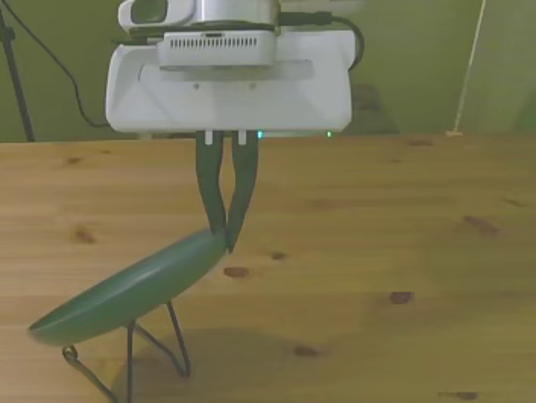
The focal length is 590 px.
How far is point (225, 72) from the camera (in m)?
0.470
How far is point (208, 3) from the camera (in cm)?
44.7
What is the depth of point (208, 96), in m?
0.472
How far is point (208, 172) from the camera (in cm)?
47.9
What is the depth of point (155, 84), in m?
0.480
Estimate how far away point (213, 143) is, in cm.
47.9
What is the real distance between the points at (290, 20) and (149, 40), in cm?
11.5
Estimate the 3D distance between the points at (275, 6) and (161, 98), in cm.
11.5
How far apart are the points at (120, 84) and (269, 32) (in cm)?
12.7
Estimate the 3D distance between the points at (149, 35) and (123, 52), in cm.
2.6
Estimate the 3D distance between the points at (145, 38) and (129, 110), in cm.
5.8
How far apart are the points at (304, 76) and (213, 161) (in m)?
0.098
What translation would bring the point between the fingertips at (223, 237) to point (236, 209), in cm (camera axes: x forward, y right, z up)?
-1.3, 0.9, 2.4
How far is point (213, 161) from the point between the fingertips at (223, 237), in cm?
6.4
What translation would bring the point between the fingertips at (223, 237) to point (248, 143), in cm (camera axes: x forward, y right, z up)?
-1.5, 1.9, 7.7
